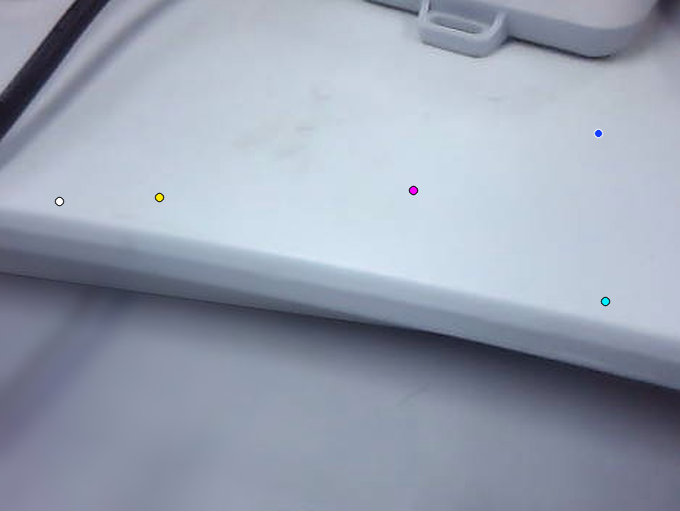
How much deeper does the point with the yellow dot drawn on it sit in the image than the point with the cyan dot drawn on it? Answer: 28 mm
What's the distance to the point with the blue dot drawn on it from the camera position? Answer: 155 mm
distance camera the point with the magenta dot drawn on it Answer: 148 mm
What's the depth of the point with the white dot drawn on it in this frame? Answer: 157 mm
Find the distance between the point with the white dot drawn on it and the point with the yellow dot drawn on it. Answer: 24 mm
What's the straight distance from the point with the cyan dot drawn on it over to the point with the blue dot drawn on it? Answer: 48 mm
